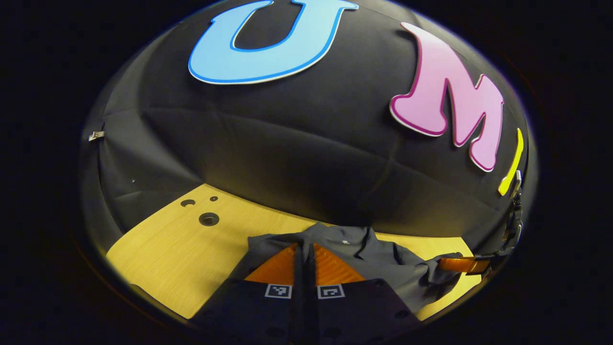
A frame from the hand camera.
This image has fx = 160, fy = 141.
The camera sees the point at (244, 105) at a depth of 8.9 inches.
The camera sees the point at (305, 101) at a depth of 8.2 inches.
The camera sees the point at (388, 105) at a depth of 7.2 inches.
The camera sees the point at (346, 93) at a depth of 7.4 inches.
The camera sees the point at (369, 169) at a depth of 10.0 inches.
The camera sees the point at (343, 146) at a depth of 9.5 inches.
